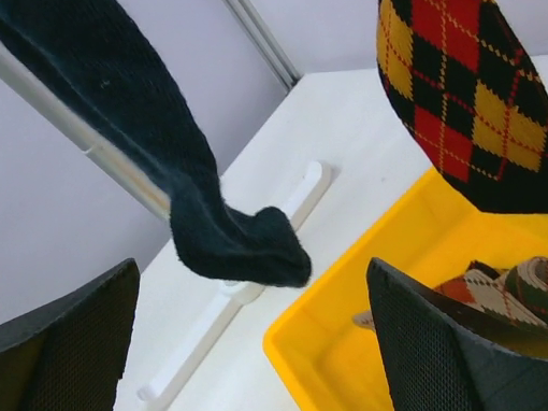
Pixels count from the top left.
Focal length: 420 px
Estimate how far the yellow tray at (334, 360) lies from the red-and-yellow argyle sock at (474, 91) in the physical scene. A rough figure will do. Write numbers in words.

Three hundred twenty-one millimetres

Estimate how far pixel (70, 300) lies from pixel (304, 99) in the physical scene. A rough figure will do. Write numbers in words.

Six hundred ninety-seven millimetres

Estimate how far pixel (352, 27) lies from pixel (214, 338) in the physical scene. A rough figure will do. Write numbers in words.

Five hundred ten millimetres

Estimate how far pixel (34, 171) lies from pixel (481, 295) in the physical scene. A rough figure will do. Write numbers in words.

Six hundred thirty-three millimetres

So how far away from us is the red-and-yellow argyle sock at (474, 91) in this picture? A rough figure will do. Write numbers in words.

One hundred twenty millimetres

What's the distance to the yellow tray at (334, 360) from the camera position? A rough figure will do. Write numbers in words.

Three hundred eighty-nine millimetres

